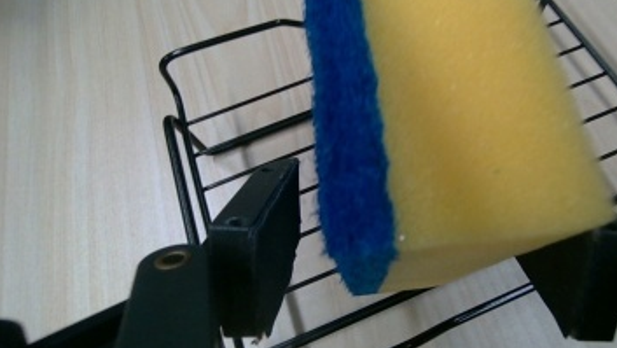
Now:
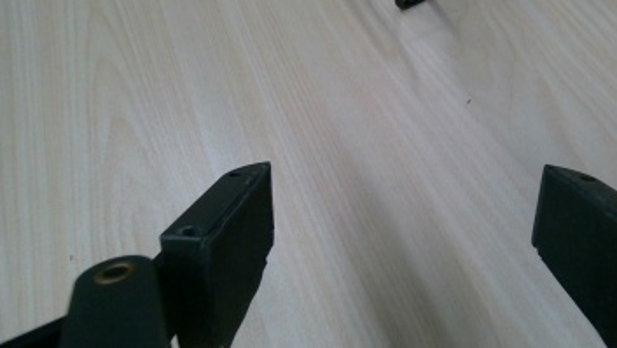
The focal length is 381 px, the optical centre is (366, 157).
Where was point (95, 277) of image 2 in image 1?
on the gripper
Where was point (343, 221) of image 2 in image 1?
out of view
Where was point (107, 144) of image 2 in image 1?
out of view
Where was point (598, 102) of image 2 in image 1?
out of view
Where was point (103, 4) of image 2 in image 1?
out of view
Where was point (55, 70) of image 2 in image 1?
out of view
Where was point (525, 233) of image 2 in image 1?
out of view
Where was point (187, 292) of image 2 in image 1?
on the gripper
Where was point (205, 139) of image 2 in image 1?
out of view
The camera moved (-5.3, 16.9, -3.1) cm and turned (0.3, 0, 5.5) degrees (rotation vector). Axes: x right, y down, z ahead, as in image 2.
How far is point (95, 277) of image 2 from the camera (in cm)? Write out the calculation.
Match in image 1: it moves with the camera, so can't triangulate
Depth ≈ 6.2 cm
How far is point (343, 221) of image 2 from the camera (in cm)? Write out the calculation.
Match in image 1: out of view, so can't triangulate
Depth ≈ 15.6 cm
